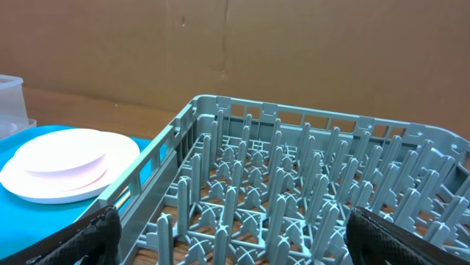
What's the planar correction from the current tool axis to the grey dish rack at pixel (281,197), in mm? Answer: In the gripper's own frame, pointing the fingers straight at the grey dish rack at pixel (281,197) calls for a shift of 48 mm right and 89 mm down.
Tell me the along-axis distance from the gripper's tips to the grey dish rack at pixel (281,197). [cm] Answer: About 11.9 cm along the axis.
